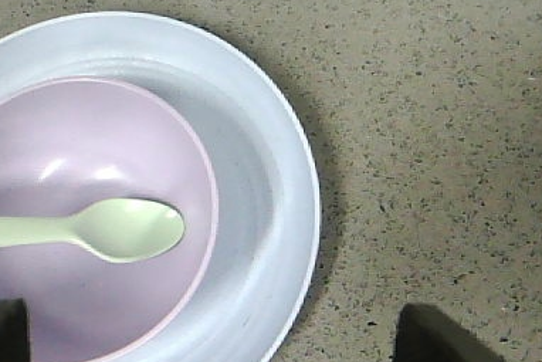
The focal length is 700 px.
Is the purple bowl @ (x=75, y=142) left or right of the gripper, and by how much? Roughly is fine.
7 centimeters left

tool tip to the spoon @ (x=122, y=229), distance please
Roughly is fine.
22 centimeters

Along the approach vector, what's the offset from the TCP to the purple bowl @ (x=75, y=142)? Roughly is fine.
24 centimeters

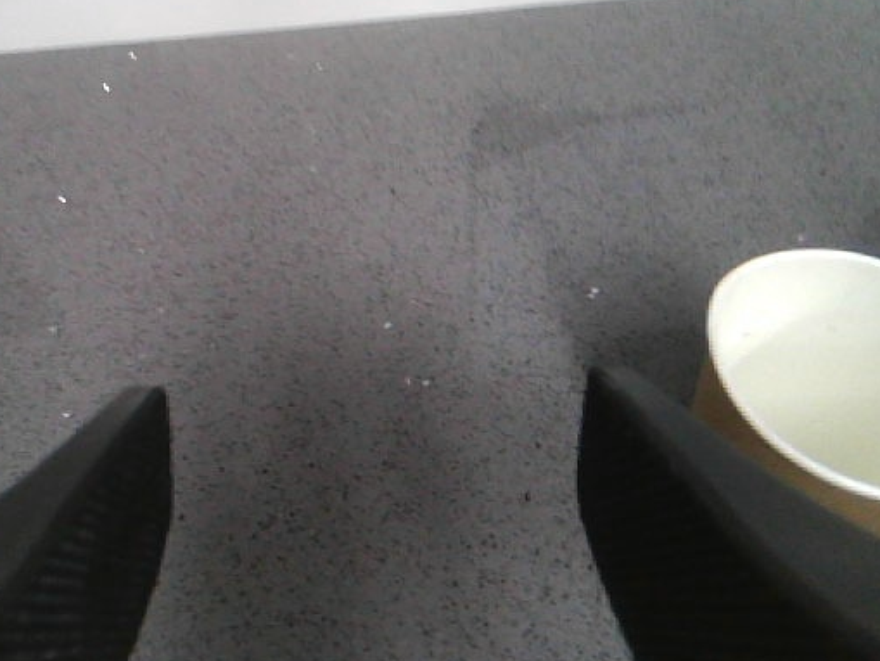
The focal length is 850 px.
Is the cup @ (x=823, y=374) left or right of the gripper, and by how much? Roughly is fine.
17 centimeters right

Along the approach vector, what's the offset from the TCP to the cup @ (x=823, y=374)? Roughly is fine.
17 centimeters

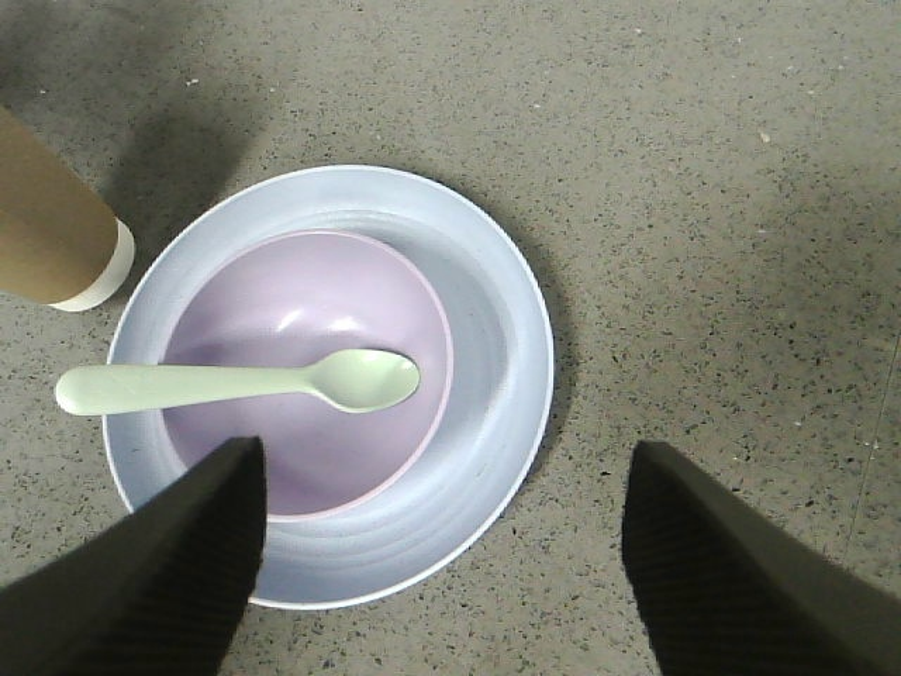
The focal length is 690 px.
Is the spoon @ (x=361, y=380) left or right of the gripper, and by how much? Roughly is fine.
4 centimeters left

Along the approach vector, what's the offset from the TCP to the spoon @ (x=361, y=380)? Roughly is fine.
20 centimeters

